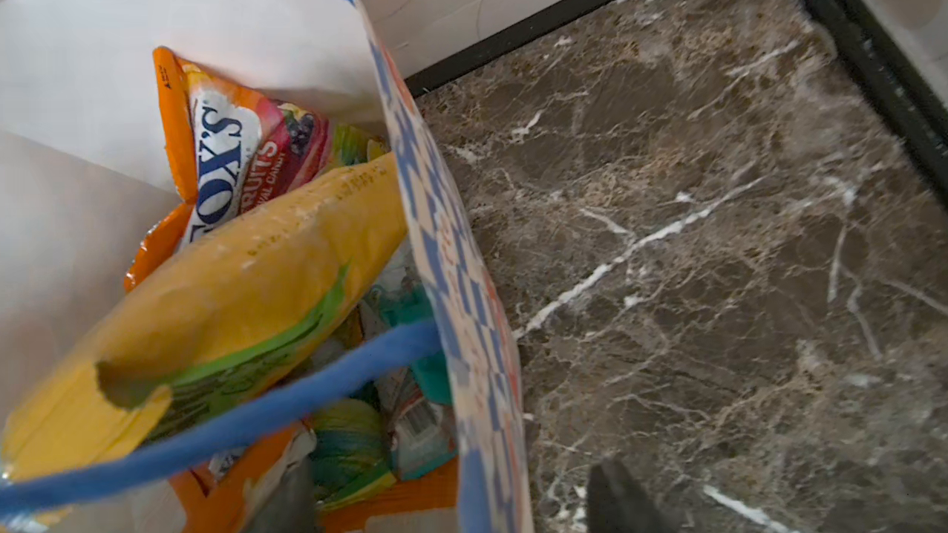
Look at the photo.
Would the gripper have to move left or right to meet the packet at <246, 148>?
left
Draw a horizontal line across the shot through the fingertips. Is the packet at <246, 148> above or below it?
above
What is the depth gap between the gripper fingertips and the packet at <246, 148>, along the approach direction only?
~0.168 metres
